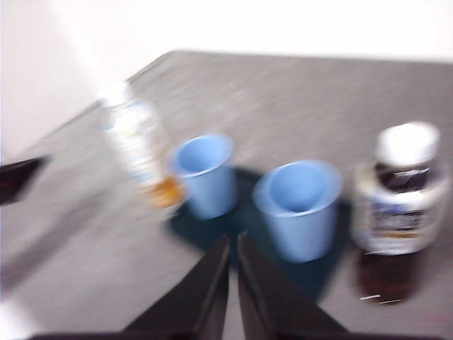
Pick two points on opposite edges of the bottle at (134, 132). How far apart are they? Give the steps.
True span ≈ 21.1 cm
Edge pixels: (111, 85), (170, 204)
Span in the image = sqrt((170 - 111)^2 + (204 - 85)^2) = 133 px
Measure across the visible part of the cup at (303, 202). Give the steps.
True span ≈ 12.5 cm
Edge pixels: (286, 165), (327, 251)
Span in the image = sqrt((327 - 286)^2 + (251 - 165)^2) = 95 px
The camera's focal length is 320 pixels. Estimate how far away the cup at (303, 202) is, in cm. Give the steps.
Distance from the camera = focal length * true span / span in the image = 320 * 12.5 / 95 = 42.1 cm
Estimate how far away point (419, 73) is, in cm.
63.3
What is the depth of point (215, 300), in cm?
8.6
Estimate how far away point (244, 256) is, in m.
0.10
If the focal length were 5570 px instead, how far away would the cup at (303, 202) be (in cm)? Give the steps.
Distance from the camera = focal length * true span / span in the image = 5570 * 12.5 / 95 = 732.9 cm
